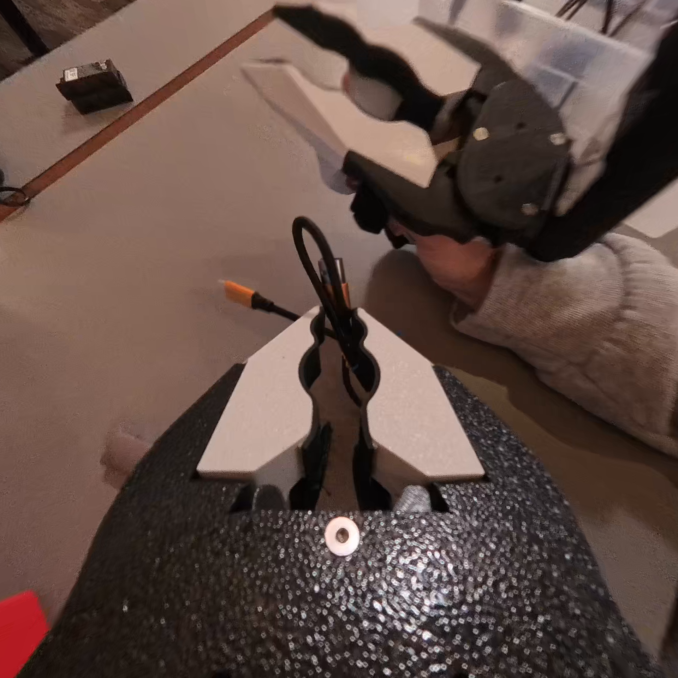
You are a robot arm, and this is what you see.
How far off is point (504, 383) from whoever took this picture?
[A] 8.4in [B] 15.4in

[A] 8.4in

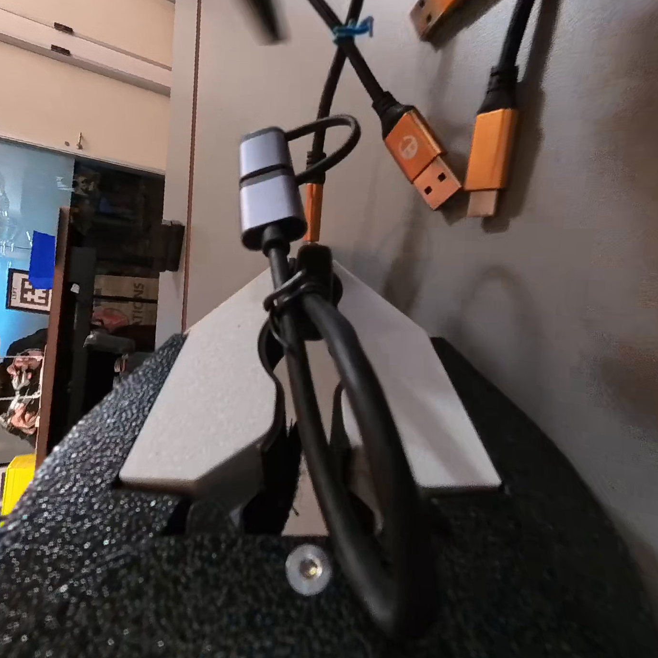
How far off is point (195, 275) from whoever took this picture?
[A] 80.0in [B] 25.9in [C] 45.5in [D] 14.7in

[D] 14.7in

